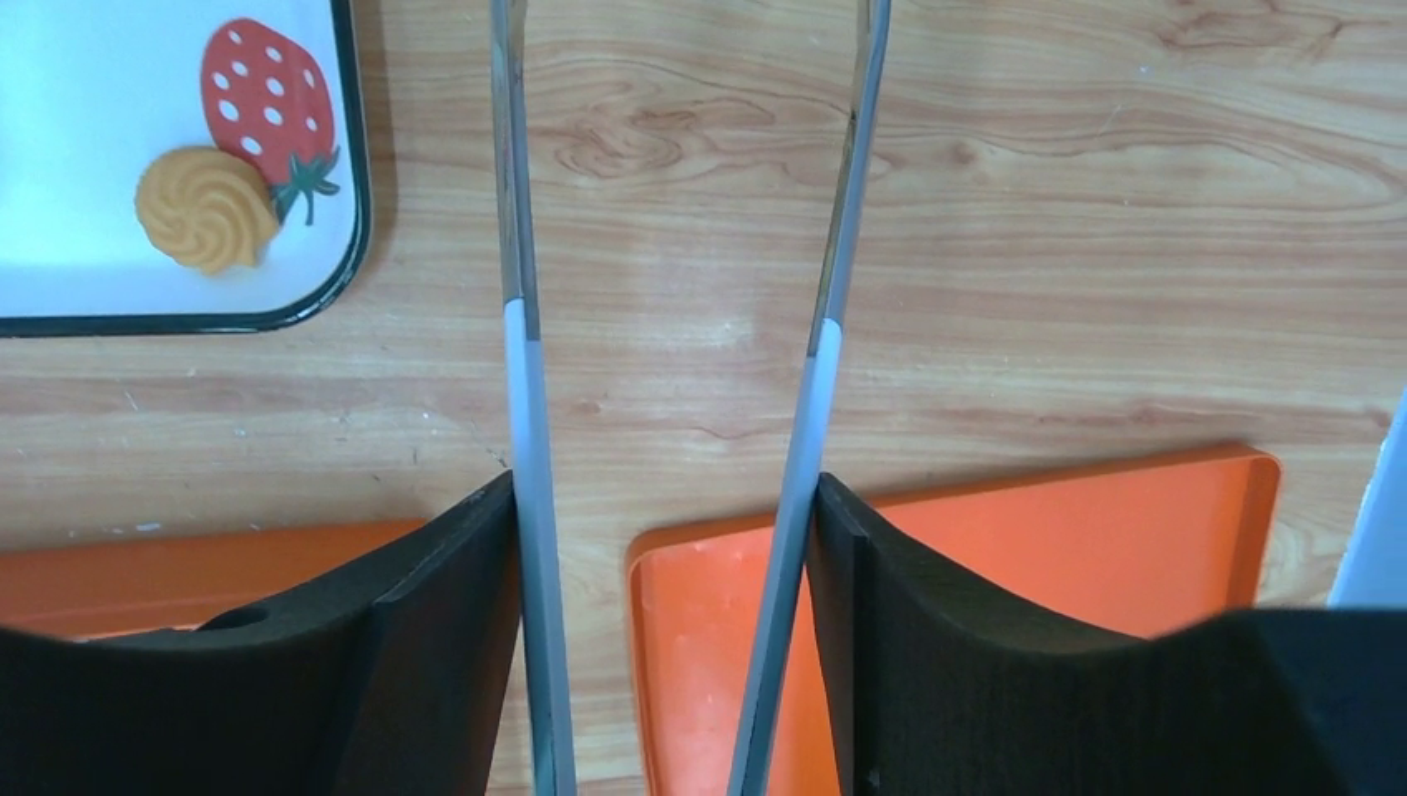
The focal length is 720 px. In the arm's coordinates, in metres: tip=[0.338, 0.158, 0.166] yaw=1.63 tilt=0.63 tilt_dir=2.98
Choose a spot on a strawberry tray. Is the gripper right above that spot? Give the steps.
Strawberry tray: at (138, 78)
Spot straight below the gripper: (626, 353)
Gap right in the picture ≈ -0.158 m
Gap up in the picture ≈ 0.096 m
Picture right, in the arm's axes = (cos(yaw), sin(yaw)) = (cos(1.63), sin(1.63)) = (-0.059, 0.998)
Picture up, in the arm's axes = (-sin(yaw), cos(yaw)) = (-0.998, -0.059)
Move = gap right × picture right + gap up × picture up = -0.158 × (-0.059, 0.998) + 0.096 × (-0.998, -0.059) = (-0.086, -0.163) m
Goal = tip + move = (0.338, 0.158) + (-0.086, -0.163) = (0.252, -0.005) m
Length of the move = √((-0.086)² + (-0.163)²) = 0.184 m
Lined up (within 0.02 m)? 0.184 ≥ 0.02, so no
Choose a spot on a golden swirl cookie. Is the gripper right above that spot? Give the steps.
Golden swirl cookie: at (208, 219)
Spot straight below the gripper: (626, 353)
Gap right in the picture ≈ -0.138 m
Gap up in the picture ≈ 0.052 m
Picture right, in the arm's axes = (cos(yaw), sin(yaw)) = (cos(1.63), sin(1.63)) = (-0.059, 0.998)
Picture up, in the arm's axes = (-sin(yaw), cos(yaw)) = (-0.998, -0.059)
Move = gap right × picture right + gap up × picture up = -0.138 × (-0.059, 0.998) + 0.052 × (-0.998, -0.059) = (-0.044, -0.141) m
Goal = tip + move = (0.338, 0.158) + (-0.044, -0.141) = (0.294, 0.017) m
Length of the move = √((-0.044)² + (-0.141)²) = 0.148 m
Lined up (within 0.02 m)? 0.148 ≥ 0.02, so no
